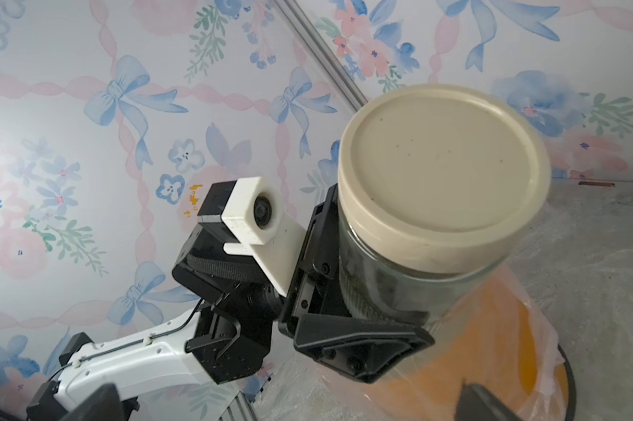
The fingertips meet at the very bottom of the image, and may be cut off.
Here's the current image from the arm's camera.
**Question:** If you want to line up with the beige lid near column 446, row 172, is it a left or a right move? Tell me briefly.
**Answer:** It's right for the beige lid near column 446, row 172.

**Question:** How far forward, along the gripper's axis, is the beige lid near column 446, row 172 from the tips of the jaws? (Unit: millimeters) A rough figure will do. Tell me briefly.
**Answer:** Still 66 mm.

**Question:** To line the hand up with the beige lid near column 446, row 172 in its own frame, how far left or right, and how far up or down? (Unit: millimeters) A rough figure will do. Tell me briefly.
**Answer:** Go 57 mm right and 37 mm up.

